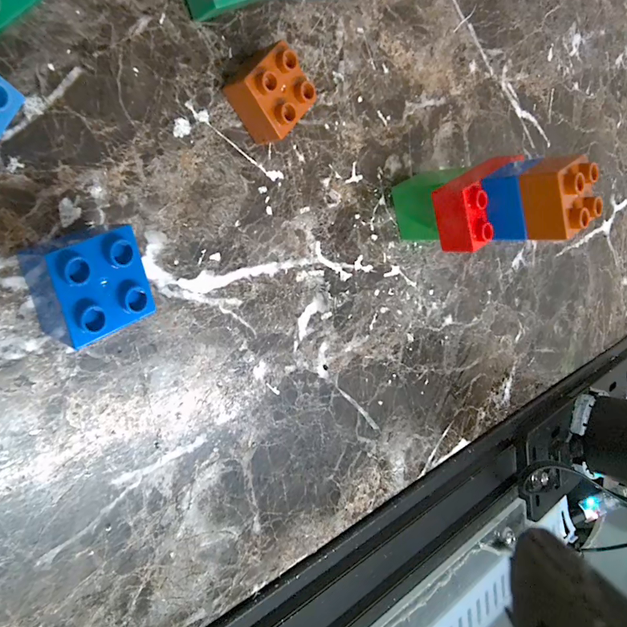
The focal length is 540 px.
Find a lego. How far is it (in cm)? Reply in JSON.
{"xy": [91, 285], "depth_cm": 18.1}
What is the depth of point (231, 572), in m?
0.266
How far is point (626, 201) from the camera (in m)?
0.537
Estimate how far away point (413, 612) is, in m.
0.339
